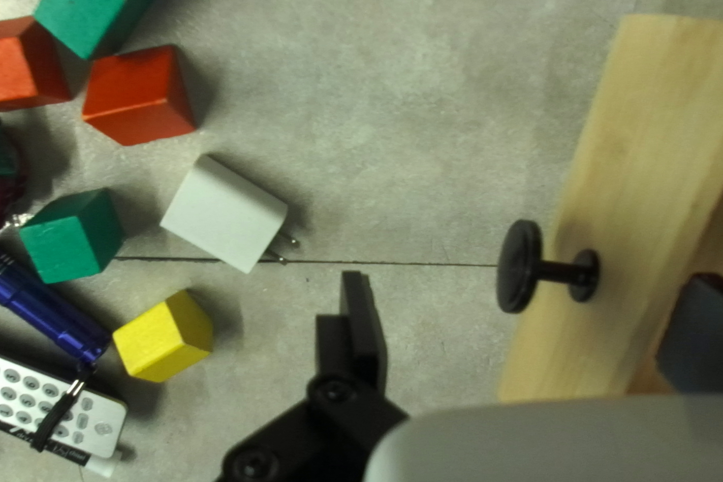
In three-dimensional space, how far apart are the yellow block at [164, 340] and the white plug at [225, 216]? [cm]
7.7 cm
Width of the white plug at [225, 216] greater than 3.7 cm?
yes
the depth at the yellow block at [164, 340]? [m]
0.292 m
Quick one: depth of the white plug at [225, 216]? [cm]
27.1 cm
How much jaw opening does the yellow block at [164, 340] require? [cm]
5.3 cm
